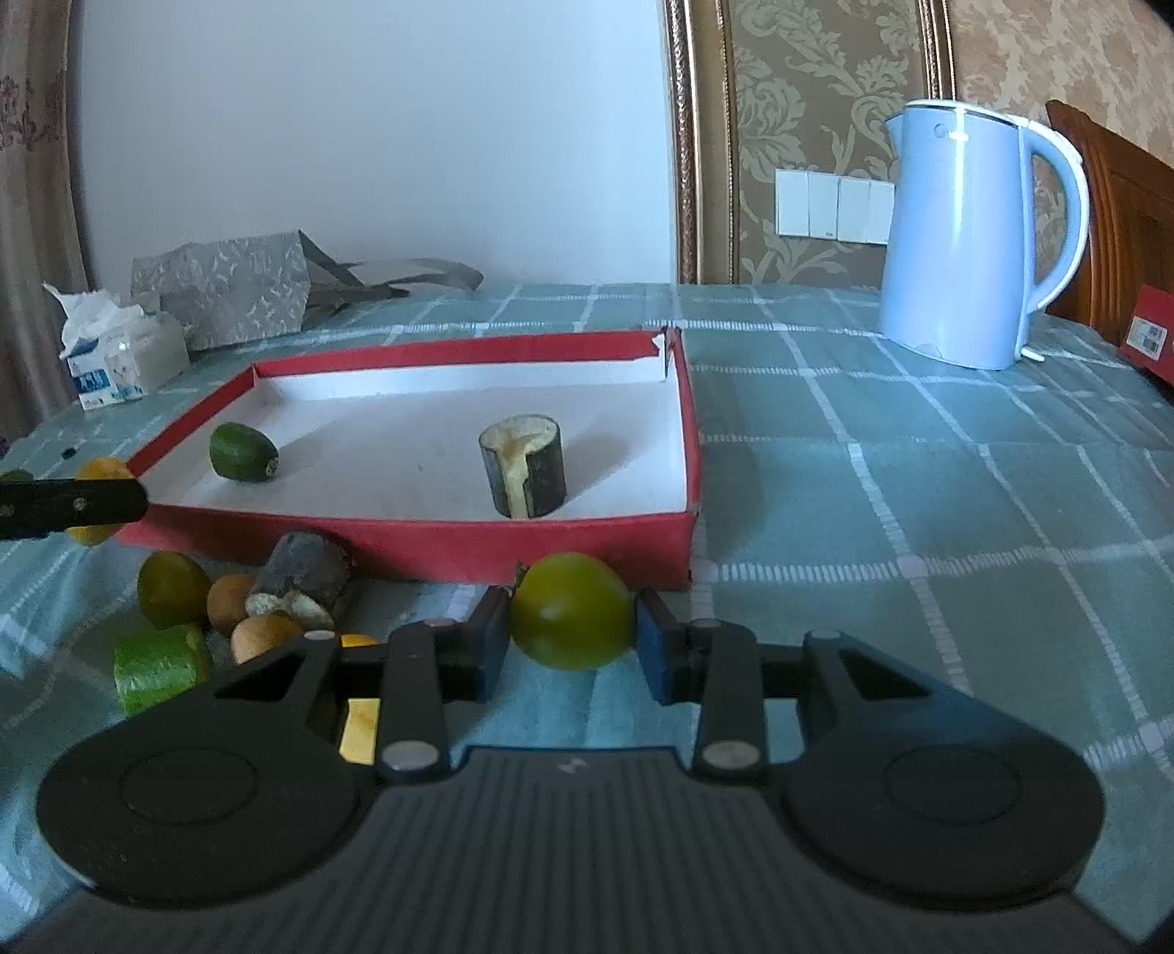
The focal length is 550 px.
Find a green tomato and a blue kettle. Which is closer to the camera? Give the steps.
Green tomato: pixel (572, 617), depth ≈ 12.6 cm
Blue kettle: pixel (960, 293), depth ≈ 36.2 cm
Compare the depths: 12.6 < 36.2
Answer: green tomato
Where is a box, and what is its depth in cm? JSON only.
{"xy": [128, 362], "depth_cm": 43.2}
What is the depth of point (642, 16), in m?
0.581
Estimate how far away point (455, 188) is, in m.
0.745
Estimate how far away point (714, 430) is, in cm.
30.4
